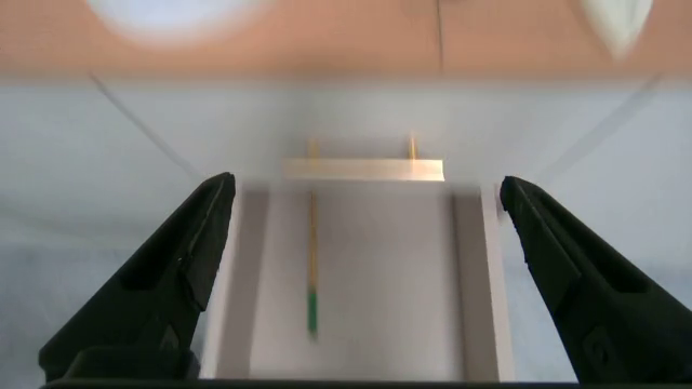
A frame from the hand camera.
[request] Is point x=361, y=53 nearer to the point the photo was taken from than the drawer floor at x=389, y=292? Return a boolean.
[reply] True
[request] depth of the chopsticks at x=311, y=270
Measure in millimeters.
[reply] About 551 millimeters.
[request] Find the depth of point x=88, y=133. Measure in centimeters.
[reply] Roughly 30.7 centimeters from the viewpoint.
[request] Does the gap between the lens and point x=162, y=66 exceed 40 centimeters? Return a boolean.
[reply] False
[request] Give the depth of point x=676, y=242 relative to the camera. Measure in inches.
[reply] 22.4 inches from the camera.
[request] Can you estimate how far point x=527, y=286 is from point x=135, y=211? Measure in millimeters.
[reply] About 870 millimeters.
